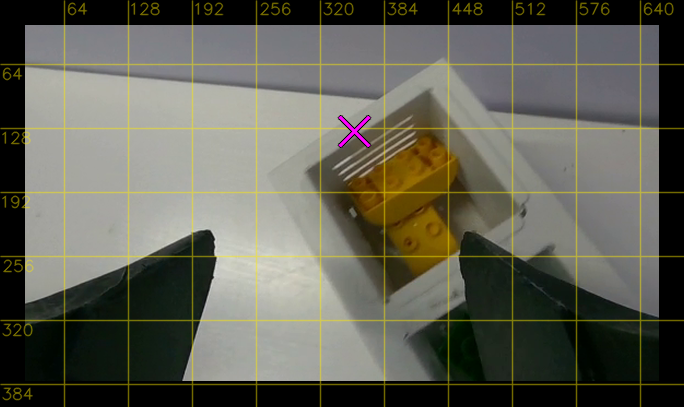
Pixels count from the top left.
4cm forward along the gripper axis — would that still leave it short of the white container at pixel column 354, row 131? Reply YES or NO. YES
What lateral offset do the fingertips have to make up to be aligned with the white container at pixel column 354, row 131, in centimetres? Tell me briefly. 0.7cm to the right or so.
